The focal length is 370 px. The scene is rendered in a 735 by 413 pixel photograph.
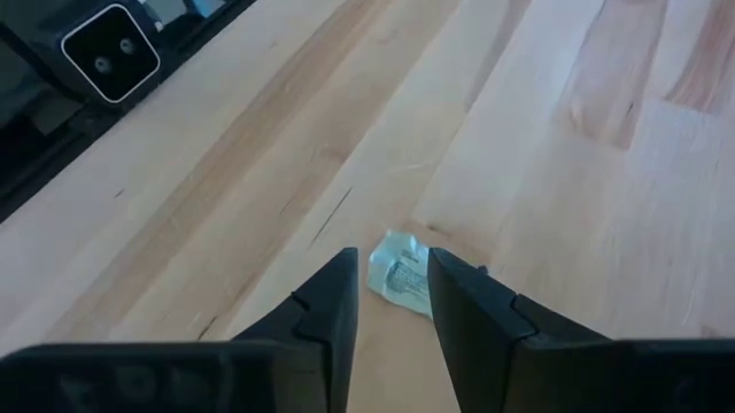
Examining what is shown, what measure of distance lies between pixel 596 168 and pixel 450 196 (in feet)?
0.264

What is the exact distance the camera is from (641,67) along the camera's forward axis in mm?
234

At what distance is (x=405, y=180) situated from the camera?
196 mm

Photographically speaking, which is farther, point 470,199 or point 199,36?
point 199,36

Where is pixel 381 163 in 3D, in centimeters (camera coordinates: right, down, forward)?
(0.9, -2.3, 20.2)

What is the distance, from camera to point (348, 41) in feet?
0.844

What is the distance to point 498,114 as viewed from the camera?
0.218 m

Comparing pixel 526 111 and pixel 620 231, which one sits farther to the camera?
pixel 526 111

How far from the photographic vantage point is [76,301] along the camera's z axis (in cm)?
17.0

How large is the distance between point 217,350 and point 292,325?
2.9 centimetres

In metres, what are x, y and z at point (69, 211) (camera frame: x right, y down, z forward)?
(-0.156, 0.003, 0.195)

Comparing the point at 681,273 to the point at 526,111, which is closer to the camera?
the point at 681,273

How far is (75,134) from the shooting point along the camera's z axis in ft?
0.713

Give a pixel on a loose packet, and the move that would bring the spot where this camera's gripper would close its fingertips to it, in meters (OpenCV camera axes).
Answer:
(401,275), offset (0.005, 0.012, 0.055)

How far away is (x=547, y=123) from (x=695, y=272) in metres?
0.100

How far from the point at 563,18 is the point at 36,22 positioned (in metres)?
0.323

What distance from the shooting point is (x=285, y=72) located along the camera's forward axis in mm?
244

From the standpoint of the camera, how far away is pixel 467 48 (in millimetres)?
249
